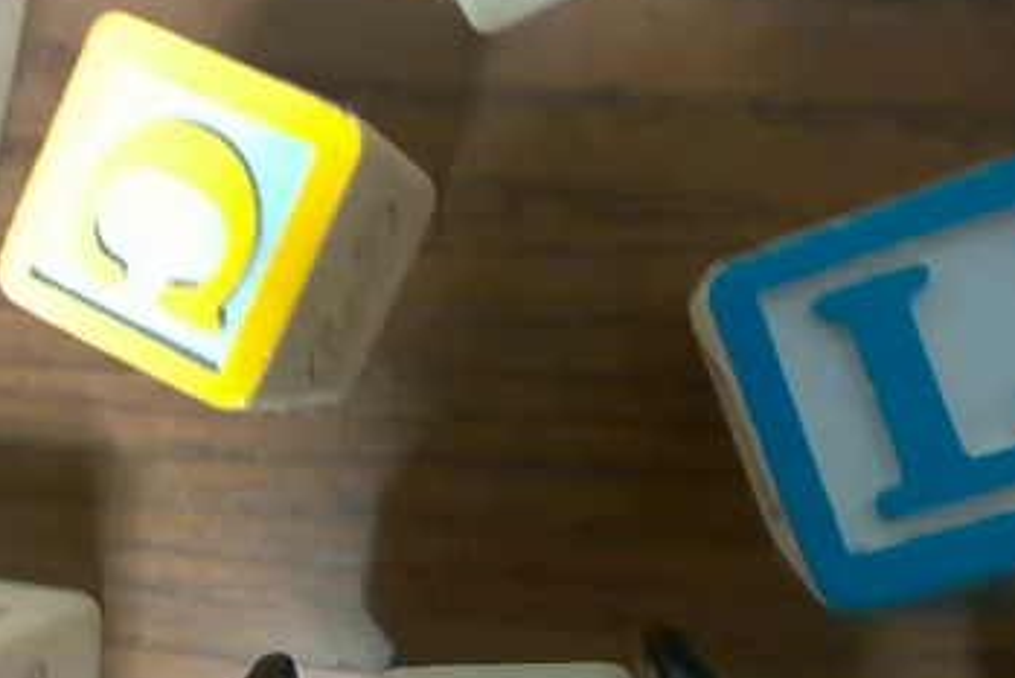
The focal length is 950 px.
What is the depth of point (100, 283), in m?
0.089
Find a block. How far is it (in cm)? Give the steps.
Position in the image: (225, 213)
Edges: (152, 375), (279, 81)
Apparent span = √((279 − 152)² + (375 − 81)²) = 320 px
Actual span ≈ 3.0 cm
Depth = focal length × actual span / apparent span = 950 × 3.0 / 320 = 8.9 cm
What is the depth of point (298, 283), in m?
0.086
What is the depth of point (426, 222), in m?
0.111
